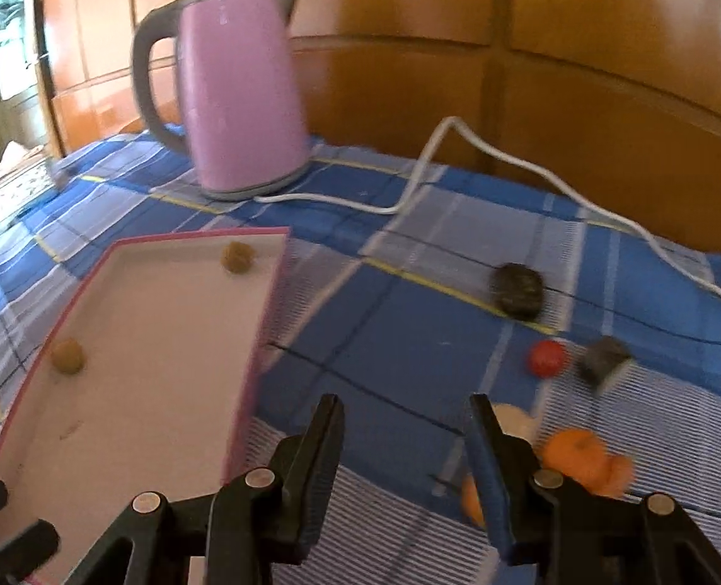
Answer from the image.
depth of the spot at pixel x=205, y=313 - 284 millimetres.
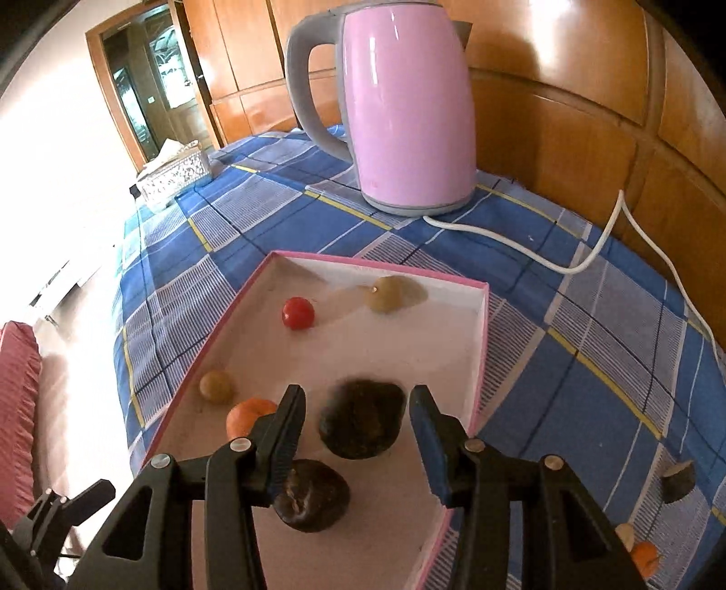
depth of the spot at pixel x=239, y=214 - 374 millimetres.
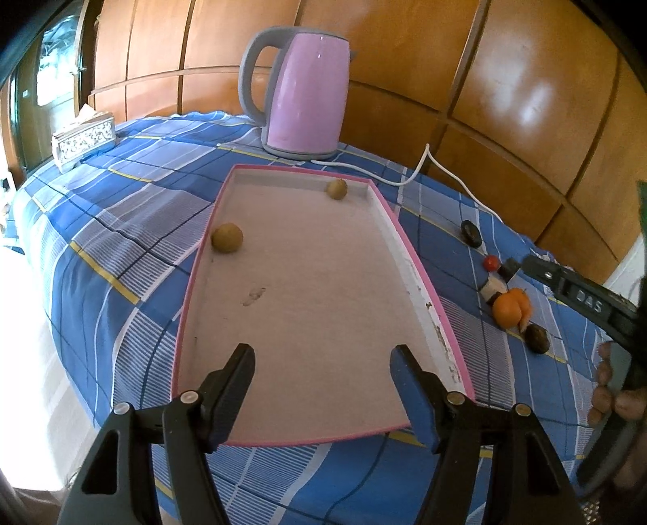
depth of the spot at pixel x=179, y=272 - 190 millimetres.
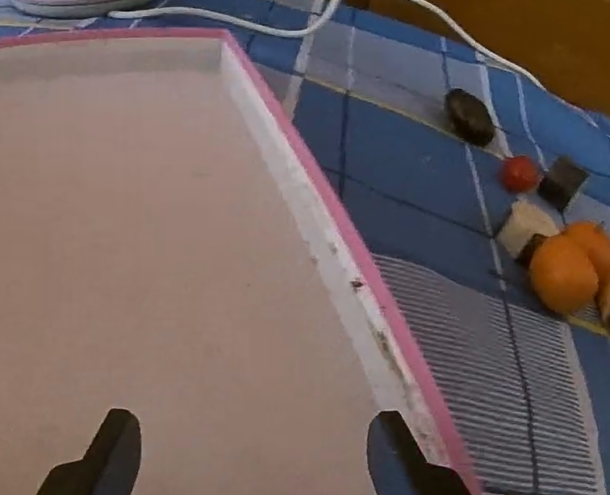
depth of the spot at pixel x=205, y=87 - 291 millimetres.
